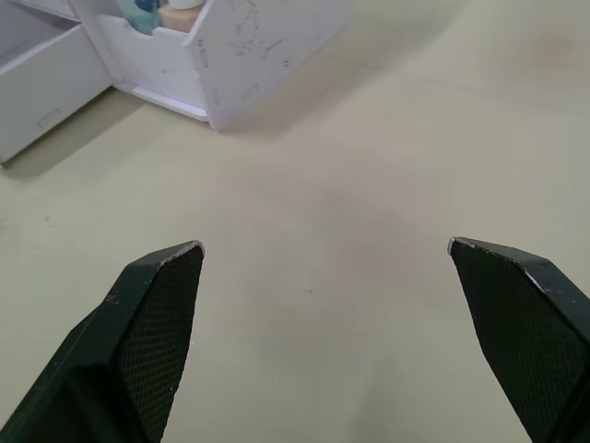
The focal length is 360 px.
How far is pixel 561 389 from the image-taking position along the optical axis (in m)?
0.061

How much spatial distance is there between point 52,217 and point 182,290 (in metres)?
0.196

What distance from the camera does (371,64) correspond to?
29.9 centimetres

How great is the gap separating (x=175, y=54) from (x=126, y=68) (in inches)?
3.05

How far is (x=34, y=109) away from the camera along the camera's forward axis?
272mm

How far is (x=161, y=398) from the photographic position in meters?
0.070

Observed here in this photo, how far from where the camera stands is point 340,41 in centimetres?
32.6

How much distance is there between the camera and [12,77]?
25.1 centimetres

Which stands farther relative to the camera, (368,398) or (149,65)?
(149,65)

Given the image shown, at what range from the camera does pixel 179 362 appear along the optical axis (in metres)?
0.079

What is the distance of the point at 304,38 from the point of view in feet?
0.972

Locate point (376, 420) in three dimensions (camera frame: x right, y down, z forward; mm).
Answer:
(25, 63, 113)

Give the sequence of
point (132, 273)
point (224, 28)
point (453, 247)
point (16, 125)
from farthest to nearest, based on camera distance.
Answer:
point (16, 125) → point (224, 28) → point (453, 247) → point (132, 273)

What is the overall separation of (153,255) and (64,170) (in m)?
0.221

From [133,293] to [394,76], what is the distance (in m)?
0.275

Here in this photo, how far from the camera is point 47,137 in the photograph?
286 millimetres

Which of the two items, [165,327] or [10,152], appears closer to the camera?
[165,327]

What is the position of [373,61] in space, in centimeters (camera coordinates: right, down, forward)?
(6.4, -13.3, 30.2)

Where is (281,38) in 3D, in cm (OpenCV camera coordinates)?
(-1.2, -13.7, 27.3)

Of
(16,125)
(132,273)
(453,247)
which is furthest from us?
(16,125)

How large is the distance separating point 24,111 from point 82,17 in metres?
0.081

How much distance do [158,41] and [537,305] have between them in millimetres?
255

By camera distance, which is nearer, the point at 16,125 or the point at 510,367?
the point at 510,367
